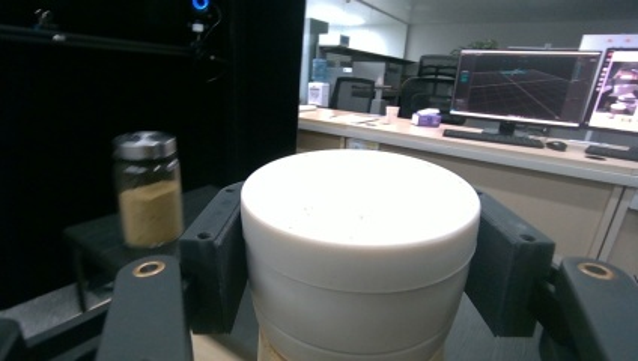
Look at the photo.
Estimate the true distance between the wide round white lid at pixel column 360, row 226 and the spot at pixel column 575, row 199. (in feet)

5.1 ft

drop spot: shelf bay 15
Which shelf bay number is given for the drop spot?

bay 15

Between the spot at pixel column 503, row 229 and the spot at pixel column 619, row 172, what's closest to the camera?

The spot at pixel column 503, row 229

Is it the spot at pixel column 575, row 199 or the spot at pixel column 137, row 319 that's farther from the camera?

The spot at pixel column 575, row 199

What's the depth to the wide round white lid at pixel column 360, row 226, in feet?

0.2 ft

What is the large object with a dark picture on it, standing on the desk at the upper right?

a computer monitor

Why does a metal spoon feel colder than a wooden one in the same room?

Metal conducts heat away from your hand faster than wood does.

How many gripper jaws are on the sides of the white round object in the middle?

two

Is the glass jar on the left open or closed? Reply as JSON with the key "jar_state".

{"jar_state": "closed"}

